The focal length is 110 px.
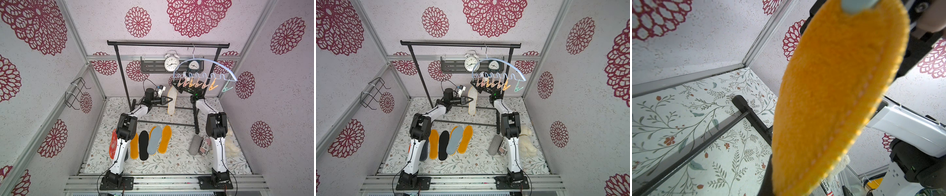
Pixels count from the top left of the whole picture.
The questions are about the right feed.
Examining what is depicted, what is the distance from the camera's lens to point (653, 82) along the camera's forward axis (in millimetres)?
249

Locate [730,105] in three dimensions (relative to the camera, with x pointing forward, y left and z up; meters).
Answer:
(0.347, 0.162, -0.025)

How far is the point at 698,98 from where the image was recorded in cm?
29.1

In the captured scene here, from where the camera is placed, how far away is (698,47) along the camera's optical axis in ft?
0.989

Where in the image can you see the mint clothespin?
(856, 4)

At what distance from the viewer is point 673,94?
25.5cm

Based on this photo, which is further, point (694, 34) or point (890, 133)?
point (694, 34)

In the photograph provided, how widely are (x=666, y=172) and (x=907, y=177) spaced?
0.532 m

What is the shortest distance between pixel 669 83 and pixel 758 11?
0.375 meters

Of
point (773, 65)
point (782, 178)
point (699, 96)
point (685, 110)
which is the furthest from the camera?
point (773, 65)

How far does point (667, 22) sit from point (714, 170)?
0.287 meters

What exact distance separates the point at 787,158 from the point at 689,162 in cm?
23.6

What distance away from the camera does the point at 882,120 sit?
20.7 centimetres

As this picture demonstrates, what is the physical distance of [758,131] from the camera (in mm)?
352

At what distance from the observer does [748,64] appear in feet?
1.985

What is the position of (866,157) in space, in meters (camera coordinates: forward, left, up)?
(0.699, -0.544, -0.363)

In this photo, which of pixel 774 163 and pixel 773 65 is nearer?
pixel 774 163

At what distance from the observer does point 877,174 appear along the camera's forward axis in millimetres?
701
